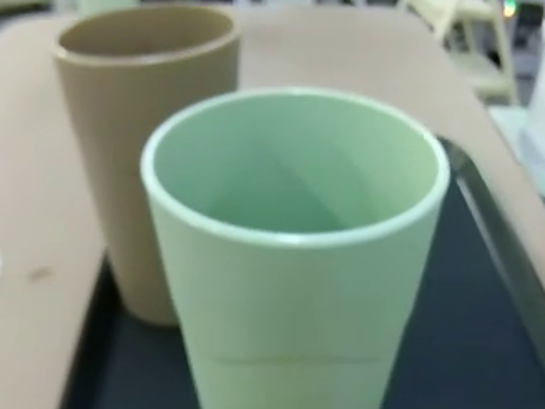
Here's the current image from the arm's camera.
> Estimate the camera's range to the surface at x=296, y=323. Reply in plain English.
Along the camera's viewing axis, the surface at x=296, y=323 is 157 millimetres out.
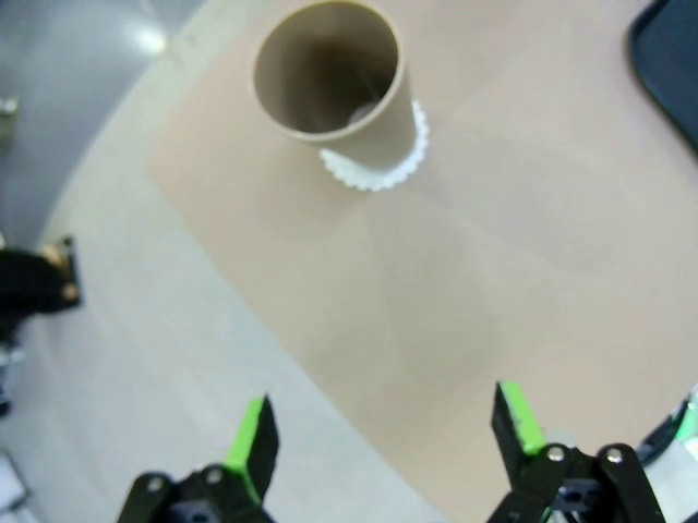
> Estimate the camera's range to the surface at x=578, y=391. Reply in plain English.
Along the camera's viewing axis, the surface at x=578, y=391 is 308 millimetres out.
